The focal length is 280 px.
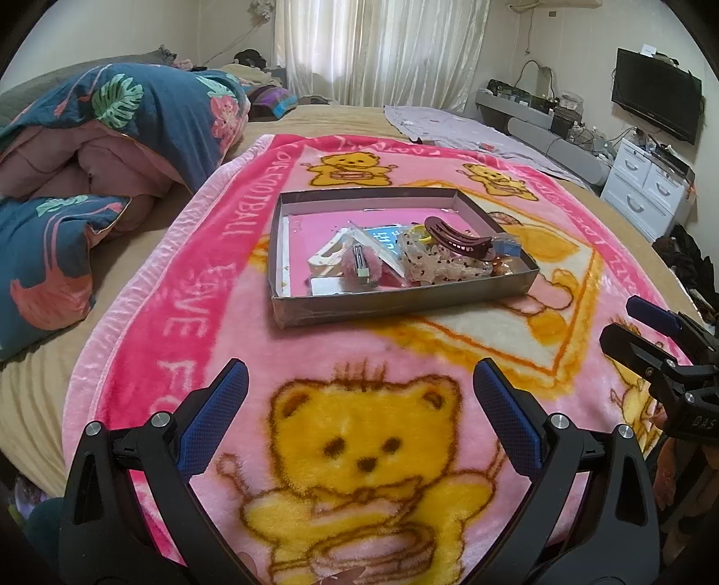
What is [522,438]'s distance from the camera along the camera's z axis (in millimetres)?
64

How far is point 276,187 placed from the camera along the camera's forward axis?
1.579 feet

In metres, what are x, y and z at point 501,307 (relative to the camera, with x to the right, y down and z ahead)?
(0.164, 0.024, 0.290)

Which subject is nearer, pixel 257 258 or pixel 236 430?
pixel 236 430

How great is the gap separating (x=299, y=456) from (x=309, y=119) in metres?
1.271

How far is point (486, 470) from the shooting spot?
0.155 meters

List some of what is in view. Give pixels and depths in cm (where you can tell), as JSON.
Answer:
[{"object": "wide bed", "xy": [36, 398]}, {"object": "television", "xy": [656, 99]}, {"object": "pink teddy-bear blanket", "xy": [188, 288], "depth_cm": 28.6}, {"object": "bunched floral quilt", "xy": [148, 112]}]

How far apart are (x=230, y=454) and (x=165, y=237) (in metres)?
0.329

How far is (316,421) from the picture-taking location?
184 millimetres

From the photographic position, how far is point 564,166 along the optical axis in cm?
144.6

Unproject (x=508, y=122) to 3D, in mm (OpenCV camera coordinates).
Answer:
(1387, -1516, 1956)

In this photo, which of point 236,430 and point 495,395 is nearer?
point 495,395

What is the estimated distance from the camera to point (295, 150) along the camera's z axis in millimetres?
613

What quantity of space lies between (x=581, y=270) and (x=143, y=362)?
2.030 feet

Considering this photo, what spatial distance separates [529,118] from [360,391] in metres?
2.600

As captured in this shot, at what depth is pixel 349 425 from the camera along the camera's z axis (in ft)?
0.602

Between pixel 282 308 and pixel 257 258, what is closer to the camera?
pixel 282 308

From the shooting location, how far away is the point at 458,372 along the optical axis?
0.222 metres
